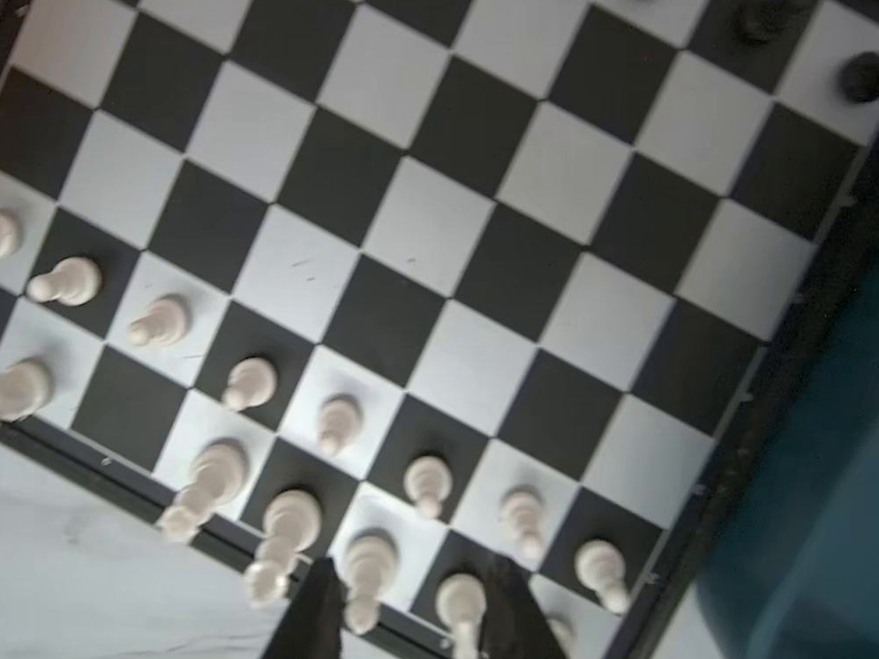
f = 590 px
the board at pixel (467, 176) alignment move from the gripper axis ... right: 1 in, then up: 1 in
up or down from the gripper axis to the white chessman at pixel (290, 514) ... down
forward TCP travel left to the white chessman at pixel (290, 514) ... 3 in
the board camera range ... 8 in
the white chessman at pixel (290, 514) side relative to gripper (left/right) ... left
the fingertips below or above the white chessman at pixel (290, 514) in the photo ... below
